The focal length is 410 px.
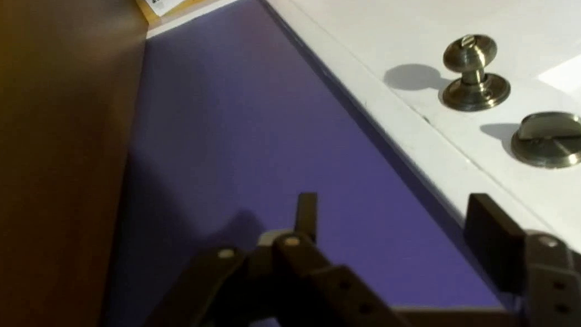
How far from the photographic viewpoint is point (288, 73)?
24.65 inches

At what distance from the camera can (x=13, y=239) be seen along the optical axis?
30.7cm

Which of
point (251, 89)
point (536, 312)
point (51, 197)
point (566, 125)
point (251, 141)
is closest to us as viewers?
point (536, 312)

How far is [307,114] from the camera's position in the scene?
1.671 feet

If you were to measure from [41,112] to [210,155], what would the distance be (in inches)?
7.12

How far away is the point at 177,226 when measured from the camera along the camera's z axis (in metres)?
0.434

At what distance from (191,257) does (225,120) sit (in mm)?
241

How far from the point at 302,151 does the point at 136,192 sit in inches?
8.58

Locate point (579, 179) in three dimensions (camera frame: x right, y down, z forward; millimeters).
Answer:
(228, 13, 307)

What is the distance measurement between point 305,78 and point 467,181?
32.6cm

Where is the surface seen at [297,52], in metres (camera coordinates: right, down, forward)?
(0.013, -0.183, 0.676)

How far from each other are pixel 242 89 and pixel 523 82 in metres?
0.389

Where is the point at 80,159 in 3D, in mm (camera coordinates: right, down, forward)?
(-227, -5, 458)

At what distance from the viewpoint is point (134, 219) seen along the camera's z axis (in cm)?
47.1

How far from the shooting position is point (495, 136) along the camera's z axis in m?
0.373

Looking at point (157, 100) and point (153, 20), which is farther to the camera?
point (153, 20)

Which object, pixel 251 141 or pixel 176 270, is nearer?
pixel 176 270

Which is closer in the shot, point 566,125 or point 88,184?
point 566,125

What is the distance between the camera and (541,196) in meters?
0.307

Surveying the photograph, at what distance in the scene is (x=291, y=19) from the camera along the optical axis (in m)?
0.772

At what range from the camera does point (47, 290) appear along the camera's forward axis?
0.316 metres

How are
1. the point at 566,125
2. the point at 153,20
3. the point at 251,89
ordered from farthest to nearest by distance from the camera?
the point at 153,20 > the point at 251,89 > the point at 566,125

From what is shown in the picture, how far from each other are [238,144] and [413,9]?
1.250ft
